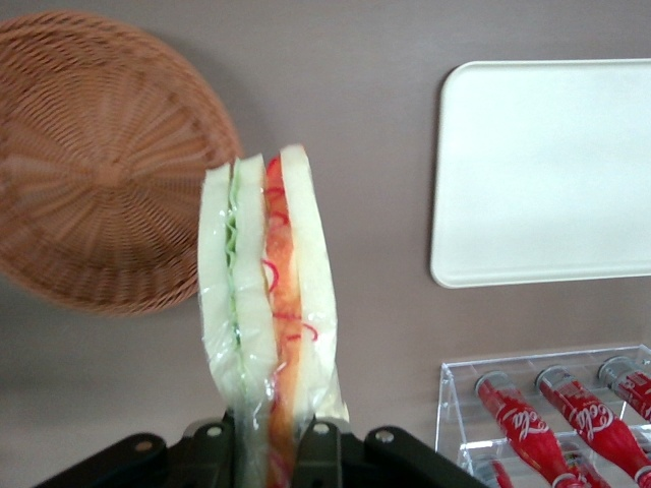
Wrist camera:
The point at (460,419) is at a depth of 544 millimeters.
The camera's distance to the point at (452,352) comes out to 554 millimeters.
The distance separating the point at (452,352) and the point at (460,419) is roughly 92 millimeters.
